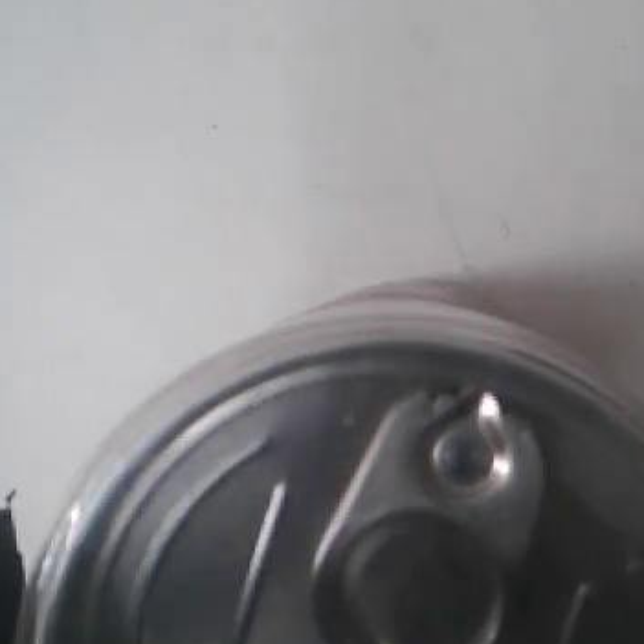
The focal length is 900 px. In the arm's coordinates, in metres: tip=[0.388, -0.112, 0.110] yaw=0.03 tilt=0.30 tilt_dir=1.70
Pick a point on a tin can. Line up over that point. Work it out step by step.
Tin can: pixel (388, 566)
Going straight down, the gripper lands at: (375, 574)
Error right in the picture ≈ 0.001 m
Error up in the picture ≈ 0.010 m
Picture right, in the arm's axes = (cos(yaw), sin(yaw)) = (cos(0.03), sin(0.03)) = (1.000, 0.030)
Picture up, in the arm's axes = (-sin(yaw), cos(yaw)) = (-0.030, 1.000)
Move = error right * picture right + error up * picture up = 0.001 * (1.000, 0.030) + 0.010 * (-0.030, 1.000) = (0.001, 0.010) m
Goal = tip + move = (0.388, -0.112) + (0.001, 0.010) = (0.389, -0.102) m
Distance to move = sqrt(0.001^2 + 0.010^2) = 0.010 m
Already lined up (within 0.02 m)? 0.010 < 0.02, so yes
